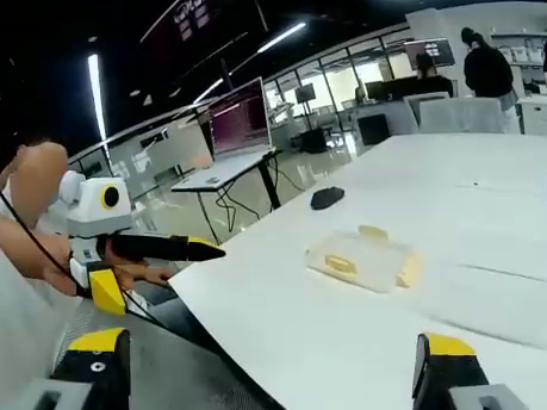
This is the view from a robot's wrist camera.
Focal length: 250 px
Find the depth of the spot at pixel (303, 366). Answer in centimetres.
The depth is 24.0 cm.
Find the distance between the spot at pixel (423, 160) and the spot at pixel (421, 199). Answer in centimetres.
They're about 29.7 cm apart.
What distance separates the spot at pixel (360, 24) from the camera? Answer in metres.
Looks like 3.876 m.
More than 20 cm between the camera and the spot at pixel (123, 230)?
Yes.
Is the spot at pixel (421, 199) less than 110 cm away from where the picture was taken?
Yes.
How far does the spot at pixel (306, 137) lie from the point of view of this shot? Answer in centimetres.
495.8 cm.
